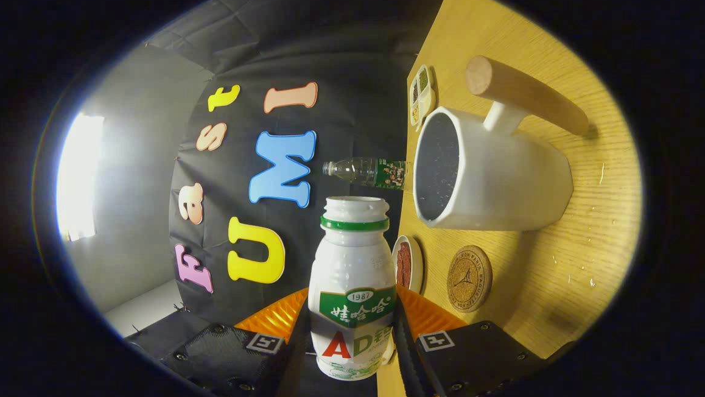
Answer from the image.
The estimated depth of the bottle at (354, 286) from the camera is 0.09 m.
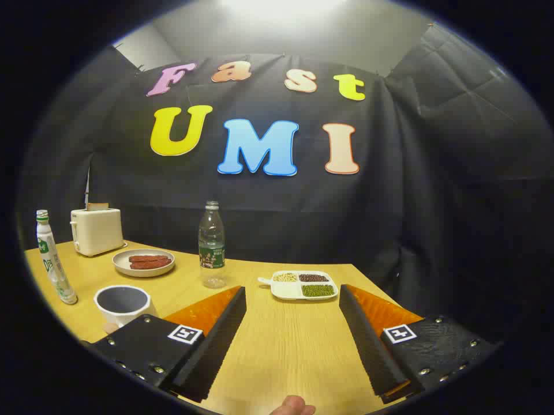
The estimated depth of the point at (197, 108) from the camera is 0.69 m.
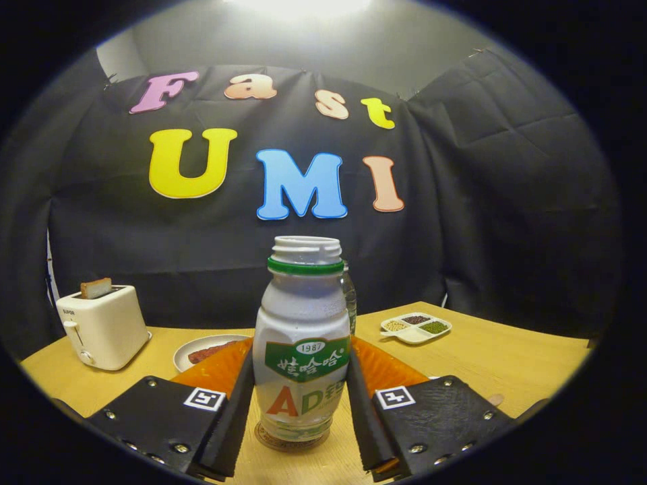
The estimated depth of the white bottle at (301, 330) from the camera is 0.09 m.
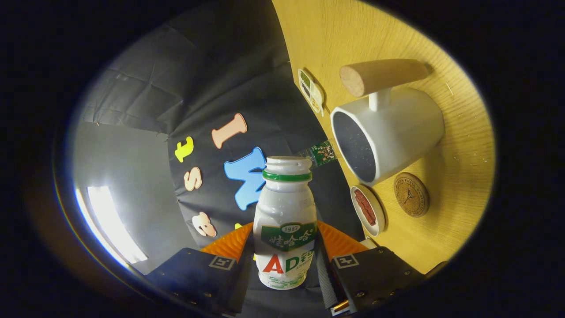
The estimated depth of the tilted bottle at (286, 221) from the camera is 0.09 m.
